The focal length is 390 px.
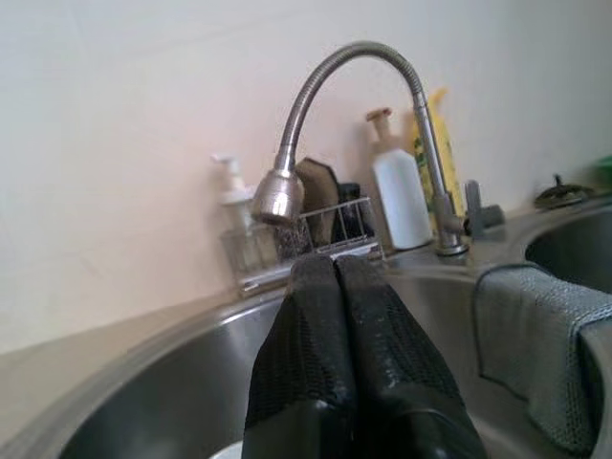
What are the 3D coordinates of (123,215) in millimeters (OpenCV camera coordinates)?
(-256, -20, 533)

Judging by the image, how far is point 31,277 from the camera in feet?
1.749

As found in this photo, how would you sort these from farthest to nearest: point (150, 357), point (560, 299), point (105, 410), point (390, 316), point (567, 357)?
1. point (150, 357)
2. point (105, 410)
3. point (560, 299)
4. point (567, 357)
5. point (390, 316)

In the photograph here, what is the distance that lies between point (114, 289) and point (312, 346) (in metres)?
0.560

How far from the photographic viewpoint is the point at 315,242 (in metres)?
0.499

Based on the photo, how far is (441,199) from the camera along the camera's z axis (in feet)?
1.490

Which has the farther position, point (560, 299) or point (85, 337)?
point (85, 337)

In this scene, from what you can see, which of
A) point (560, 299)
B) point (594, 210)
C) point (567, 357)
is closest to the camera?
point (567, 357)

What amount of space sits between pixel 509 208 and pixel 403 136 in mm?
207

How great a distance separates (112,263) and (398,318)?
556mm

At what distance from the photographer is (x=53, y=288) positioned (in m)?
0.537

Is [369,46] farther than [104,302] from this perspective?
No

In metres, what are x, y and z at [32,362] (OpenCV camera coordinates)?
(-0.338, 0.162, 0.471)

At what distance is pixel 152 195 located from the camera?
1.747ft

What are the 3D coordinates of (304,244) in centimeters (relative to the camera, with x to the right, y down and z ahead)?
(-0.6, 1.8, 50.0)

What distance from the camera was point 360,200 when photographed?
0.487 metres

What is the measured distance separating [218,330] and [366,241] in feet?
0.693

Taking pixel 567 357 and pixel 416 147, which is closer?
pixel 567 357

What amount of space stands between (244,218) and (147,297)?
18.8cm

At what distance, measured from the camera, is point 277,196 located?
0.300 meters

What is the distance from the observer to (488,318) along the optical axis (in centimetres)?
34.2

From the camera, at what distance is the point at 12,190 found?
51.7 centimetres

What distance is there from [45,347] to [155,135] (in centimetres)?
32.1
